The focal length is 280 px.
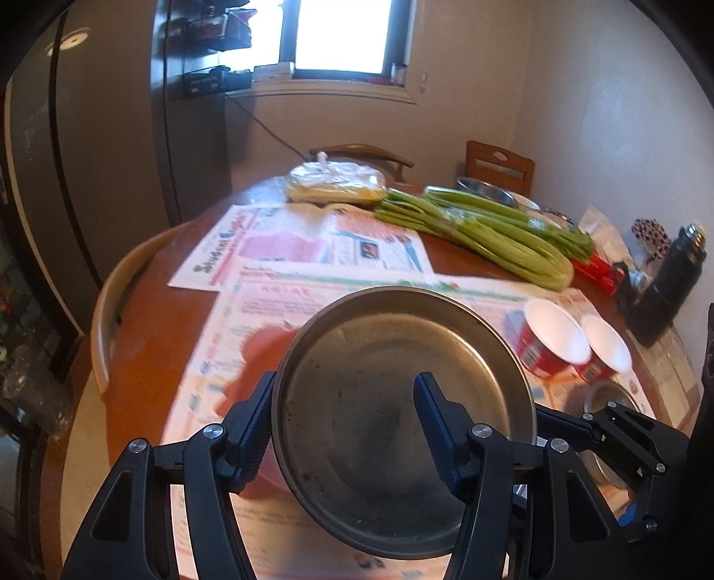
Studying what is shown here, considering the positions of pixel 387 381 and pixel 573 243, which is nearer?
pixel 387 381

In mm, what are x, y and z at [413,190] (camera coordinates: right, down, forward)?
(165, -310, 686)

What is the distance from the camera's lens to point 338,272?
1.225 feet

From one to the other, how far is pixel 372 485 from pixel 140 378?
25.7 centimetres

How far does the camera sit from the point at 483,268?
0.43 meters

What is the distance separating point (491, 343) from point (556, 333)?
0.24 meters

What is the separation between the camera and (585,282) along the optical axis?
0.47 m

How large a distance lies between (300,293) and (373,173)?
0.41 m

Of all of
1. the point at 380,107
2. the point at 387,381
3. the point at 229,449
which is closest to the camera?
the point at 229,449

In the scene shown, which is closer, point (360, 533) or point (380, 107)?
point (360, 533)

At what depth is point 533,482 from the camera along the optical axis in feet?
0.20

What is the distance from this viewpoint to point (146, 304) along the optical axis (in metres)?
0.29

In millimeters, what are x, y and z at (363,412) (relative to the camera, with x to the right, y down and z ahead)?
(5, 50, 123)

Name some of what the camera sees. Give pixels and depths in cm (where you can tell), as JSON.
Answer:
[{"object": "black bottle", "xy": [670, 290]}, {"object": "round steel plate", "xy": [379, 423], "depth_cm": 12.3}]

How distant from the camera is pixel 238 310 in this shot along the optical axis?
0.998ft

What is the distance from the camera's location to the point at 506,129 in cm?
113.6

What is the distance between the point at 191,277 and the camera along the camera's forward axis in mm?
340

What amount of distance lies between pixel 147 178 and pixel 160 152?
0.273 ft
